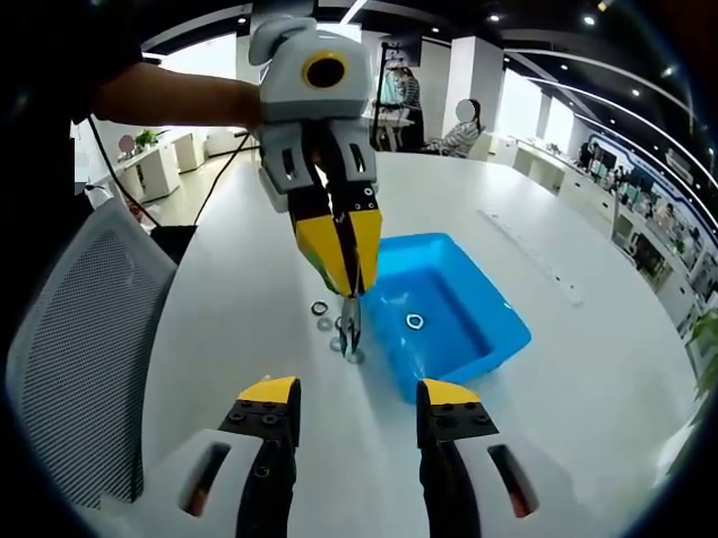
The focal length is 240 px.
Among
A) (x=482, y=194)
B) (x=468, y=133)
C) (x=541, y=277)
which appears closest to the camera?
(x=541, y=277)

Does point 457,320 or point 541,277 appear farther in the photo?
point 541,277

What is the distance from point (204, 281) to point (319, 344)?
7.17 inches

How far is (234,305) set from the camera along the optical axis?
244 millimetres

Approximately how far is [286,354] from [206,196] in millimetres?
2784

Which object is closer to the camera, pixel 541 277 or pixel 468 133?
pixel 541 277

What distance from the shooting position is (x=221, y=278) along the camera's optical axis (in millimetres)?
275

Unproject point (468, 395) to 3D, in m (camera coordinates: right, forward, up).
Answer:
(0.045, 0.081, -0.052)

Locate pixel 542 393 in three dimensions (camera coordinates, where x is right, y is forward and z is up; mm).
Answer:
(190, 167, -128)

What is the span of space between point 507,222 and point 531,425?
0.420 m

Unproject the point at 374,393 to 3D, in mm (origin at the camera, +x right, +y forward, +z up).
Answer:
(13, 181, -105)

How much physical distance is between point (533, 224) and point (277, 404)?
23.81 inches

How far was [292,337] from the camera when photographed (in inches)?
8.67

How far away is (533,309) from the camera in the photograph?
0.257m

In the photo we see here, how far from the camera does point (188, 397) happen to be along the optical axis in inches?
6.09

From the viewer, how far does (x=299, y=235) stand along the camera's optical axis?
13.1 cm

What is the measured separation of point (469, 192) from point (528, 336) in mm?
478

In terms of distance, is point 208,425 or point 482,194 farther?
point 482,194

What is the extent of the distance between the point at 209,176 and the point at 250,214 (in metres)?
3.298

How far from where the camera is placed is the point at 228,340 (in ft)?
0.686

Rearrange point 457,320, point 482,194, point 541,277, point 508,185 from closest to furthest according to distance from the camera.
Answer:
1. point 457,320
2. point 541,277
3. point 482,194
4. point 508,185

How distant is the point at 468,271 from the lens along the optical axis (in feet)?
0.799

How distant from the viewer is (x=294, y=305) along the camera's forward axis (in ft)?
0.821
